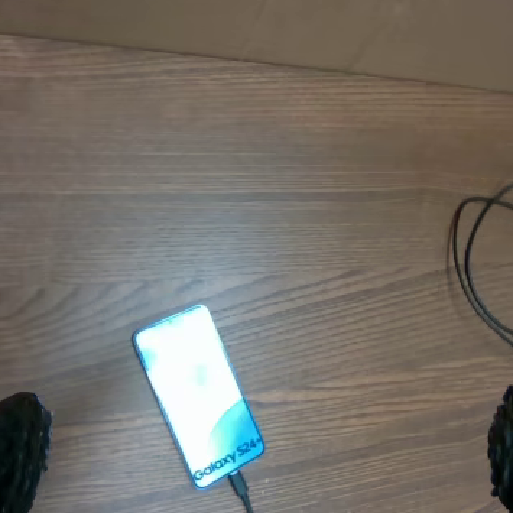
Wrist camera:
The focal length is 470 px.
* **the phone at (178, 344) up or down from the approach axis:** down
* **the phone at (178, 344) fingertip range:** 14.6 inches
